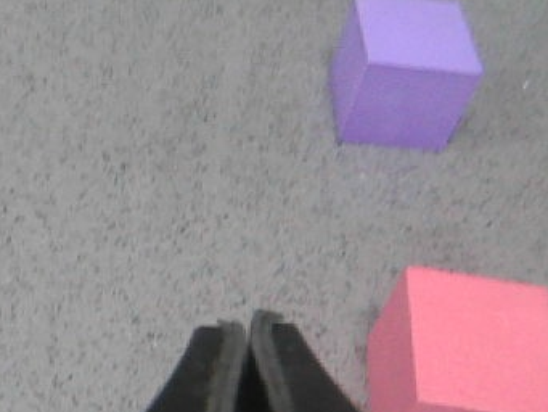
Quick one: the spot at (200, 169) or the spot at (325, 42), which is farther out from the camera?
the spot at (325, 42)
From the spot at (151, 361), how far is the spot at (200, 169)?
~11.4 cm
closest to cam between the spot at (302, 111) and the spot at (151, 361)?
the spot at (151, 361)
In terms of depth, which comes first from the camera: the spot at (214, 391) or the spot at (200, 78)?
the spot at (214, 391)
